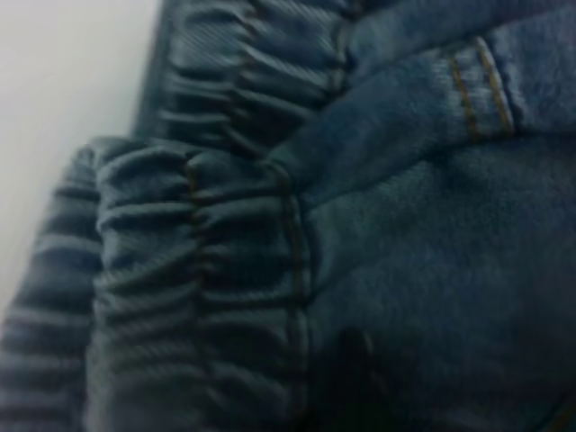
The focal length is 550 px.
[INFO] d(the spot at <69, 70>, the spot at <23, 126>) (inches): 1
[INFO] depth of the spot at <24, 71> (inches): 7
[INFO] depth of the spot at <75, 64> (inches): 7
[INFO] the spot at <69, 70> camera range (inches): 7
